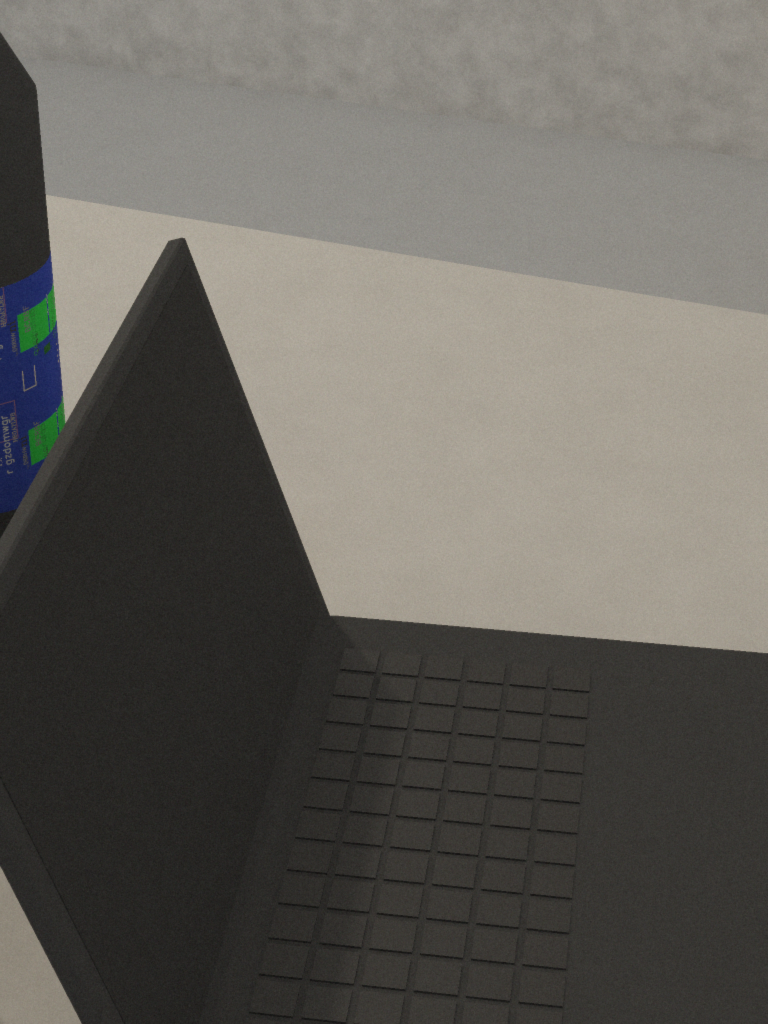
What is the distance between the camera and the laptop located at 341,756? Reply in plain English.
From the viewpoint of this photo, the laptop located at 341,756 is 0.833 m away.
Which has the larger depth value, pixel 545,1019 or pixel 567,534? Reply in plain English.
Comparing pixel 567,534 and pixel 545,1019, the more distant object is pixel 567,534.
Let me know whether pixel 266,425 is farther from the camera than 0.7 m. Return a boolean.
True
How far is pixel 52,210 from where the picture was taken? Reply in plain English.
The scene depth at pixel 52,210 is 1.352 m.
